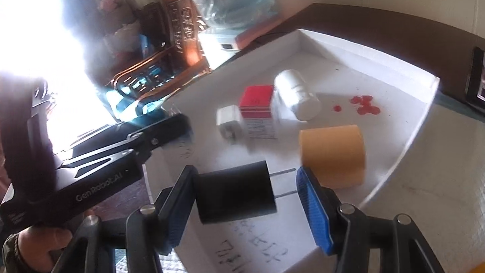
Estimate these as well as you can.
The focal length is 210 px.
Q1. How wide is the white bottle at pixel (290, 85) where the fingers would close on it?
A1. 3 centimetres

Q2. Would you say the white tray or the white bottle at pixel (290, 85) is farther from the camera?
A2. the white tray

Q3. How far is the white tray at pixel (341, 70) to the tape roll at pixel (333, 151)?
A3. 19 centimetres

